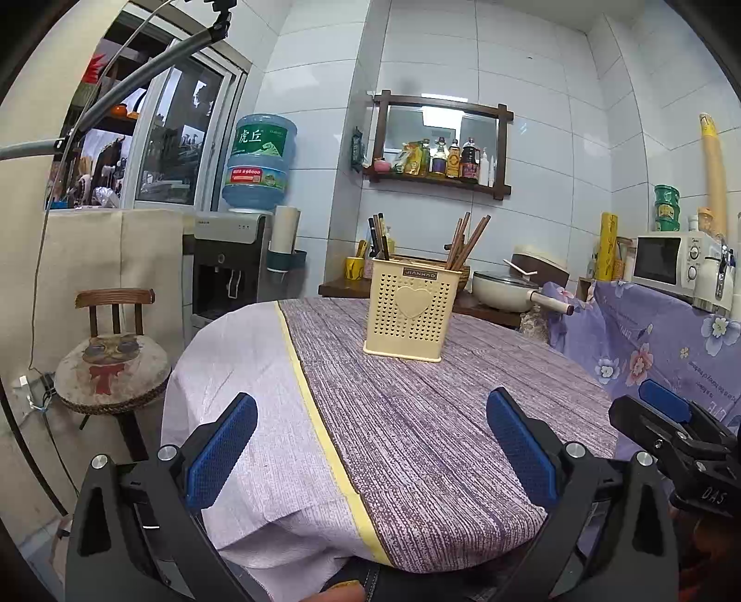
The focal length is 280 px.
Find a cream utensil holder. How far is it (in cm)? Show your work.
Position in the image: (412, 297)
Edges: (369, 305), (449, 315)
Span in the image = sqrt((449 - 369)^2 + (315 - 305)^2) = 81 px
Physical span ≈ 12.8 cm
Depth = focal length * physical span / span in the image = 280 * 12.8 / 81 = 44.2 cm
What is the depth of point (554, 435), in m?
0.071
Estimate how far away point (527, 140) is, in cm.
117.9
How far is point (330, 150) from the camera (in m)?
1.033
